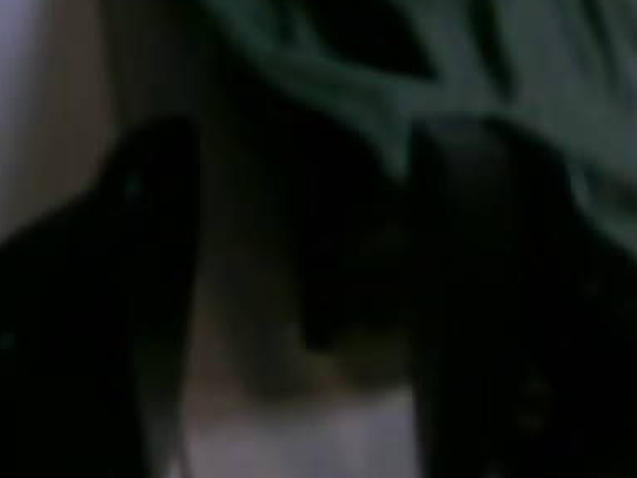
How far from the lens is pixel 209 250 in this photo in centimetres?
15.5

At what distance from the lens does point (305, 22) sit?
0.170 metres

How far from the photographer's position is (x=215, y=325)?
155mm

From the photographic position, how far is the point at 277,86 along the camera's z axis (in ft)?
0.538

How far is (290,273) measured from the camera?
0.170 metres

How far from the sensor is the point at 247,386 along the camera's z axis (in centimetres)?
16.0

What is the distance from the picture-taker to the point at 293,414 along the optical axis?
169 millimetres

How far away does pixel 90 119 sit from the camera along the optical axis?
13.9 cm

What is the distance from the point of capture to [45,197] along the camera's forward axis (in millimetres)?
132
